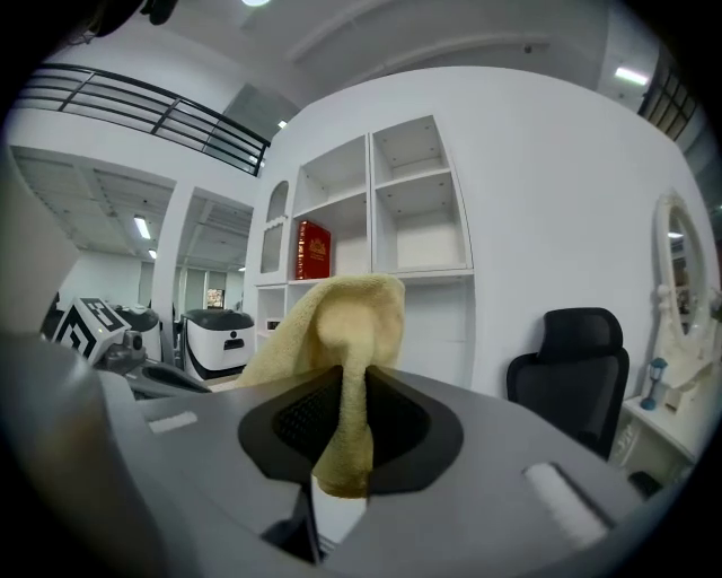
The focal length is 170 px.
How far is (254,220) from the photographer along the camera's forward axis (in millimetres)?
1686

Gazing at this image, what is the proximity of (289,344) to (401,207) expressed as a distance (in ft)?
2.27

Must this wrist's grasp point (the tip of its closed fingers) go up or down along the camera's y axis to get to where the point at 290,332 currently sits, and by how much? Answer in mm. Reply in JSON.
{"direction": "up", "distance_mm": 24}

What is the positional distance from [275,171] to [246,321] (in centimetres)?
159.6

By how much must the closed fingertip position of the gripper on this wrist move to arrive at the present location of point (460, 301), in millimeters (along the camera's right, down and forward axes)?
(391, 6, 490)

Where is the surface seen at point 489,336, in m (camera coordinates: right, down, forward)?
(0.450, 0.177, 0.501)

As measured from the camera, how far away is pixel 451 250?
0.63 m

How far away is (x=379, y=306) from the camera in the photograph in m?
0.12

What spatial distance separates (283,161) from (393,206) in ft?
5.30

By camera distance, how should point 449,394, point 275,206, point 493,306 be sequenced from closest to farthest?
point 449,394, point 493,306, point 275,206

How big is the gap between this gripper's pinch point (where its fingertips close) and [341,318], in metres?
0.03

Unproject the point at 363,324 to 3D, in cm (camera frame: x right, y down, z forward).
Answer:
(0.2, 2.5, 11.0)

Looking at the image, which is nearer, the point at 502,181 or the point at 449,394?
the point at 449,394

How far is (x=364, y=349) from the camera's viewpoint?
0.10 metres

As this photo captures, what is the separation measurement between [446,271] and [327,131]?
155.4cm

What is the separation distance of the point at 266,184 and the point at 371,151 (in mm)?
1683

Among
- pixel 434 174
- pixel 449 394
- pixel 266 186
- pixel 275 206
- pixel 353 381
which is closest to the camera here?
pixel 449 394

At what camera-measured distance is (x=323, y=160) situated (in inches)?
28.75

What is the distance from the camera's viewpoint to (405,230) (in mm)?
730

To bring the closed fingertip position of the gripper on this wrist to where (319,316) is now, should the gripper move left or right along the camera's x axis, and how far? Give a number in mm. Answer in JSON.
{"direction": "left", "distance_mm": 20}

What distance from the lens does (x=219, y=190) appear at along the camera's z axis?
144.0 centimetres

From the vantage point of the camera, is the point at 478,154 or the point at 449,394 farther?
the point at 478,154

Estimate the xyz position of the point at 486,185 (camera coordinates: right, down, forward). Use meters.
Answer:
(0.508, -0.406, 0.534)

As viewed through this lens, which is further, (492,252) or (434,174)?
(492,252)

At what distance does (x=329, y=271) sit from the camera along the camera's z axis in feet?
2.74

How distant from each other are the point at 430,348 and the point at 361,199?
2.105 feet

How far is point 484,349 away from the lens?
50.3cm
